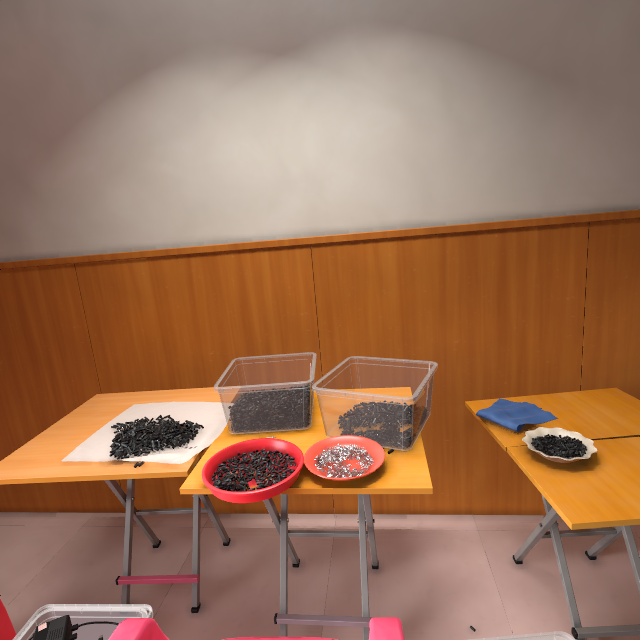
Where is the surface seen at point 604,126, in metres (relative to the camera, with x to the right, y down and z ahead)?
(0.994, -0.676, 1.503)

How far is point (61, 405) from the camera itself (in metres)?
2.008

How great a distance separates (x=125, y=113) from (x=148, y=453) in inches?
51.49

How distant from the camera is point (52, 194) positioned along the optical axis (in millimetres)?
1800

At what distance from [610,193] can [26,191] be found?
2.298 meters

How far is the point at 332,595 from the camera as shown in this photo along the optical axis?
153.9 centimetres

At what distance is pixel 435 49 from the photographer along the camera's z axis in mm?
1511

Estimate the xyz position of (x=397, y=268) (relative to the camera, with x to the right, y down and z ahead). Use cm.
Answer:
(30.3, -20.1, 168.0)

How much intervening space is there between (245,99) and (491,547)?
197.7cm

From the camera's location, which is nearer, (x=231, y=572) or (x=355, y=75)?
(x=355, y=75)

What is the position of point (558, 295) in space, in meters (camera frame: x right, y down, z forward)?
(0.905, -0.093, 1.631)

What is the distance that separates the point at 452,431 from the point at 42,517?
2.020m

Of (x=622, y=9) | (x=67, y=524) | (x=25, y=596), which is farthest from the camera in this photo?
(x=67, y=524)

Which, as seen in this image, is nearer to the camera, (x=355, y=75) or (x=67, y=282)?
(x=355, y=75)

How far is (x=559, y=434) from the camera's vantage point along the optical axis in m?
1.249

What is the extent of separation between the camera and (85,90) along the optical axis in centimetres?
168.7

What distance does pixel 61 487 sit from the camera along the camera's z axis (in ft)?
6.944

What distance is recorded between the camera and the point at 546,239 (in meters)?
1.591

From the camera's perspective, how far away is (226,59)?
1.600 m

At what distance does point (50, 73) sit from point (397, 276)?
5.177 ft

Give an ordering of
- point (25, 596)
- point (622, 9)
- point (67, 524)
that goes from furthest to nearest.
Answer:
point (67, 524), point (25, 596), point (622, 9)

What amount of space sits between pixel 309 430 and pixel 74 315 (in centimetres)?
126.3

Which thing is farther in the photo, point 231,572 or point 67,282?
point 67,282
